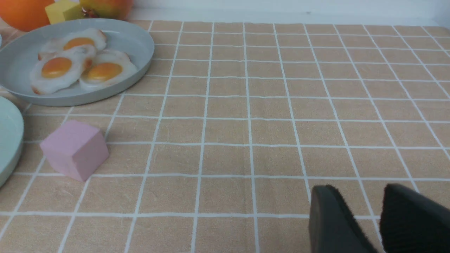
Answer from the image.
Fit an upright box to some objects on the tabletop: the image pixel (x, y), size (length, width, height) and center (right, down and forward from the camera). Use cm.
- pink cube: [76, 149]; [3.6, 3.6, 3.4]; [-12.8, 2.3, 28.1] cm

